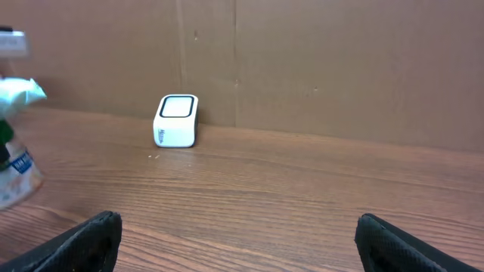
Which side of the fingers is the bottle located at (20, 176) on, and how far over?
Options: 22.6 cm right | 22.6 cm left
22.6 cm left

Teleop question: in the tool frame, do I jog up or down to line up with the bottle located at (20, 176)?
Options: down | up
down

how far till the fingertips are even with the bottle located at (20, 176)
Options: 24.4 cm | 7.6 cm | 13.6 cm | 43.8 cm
13.6 cm

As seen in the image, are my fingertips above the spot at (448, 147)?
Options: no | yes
no

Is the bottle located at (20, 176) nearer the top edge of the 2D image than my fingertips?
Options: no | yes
yes

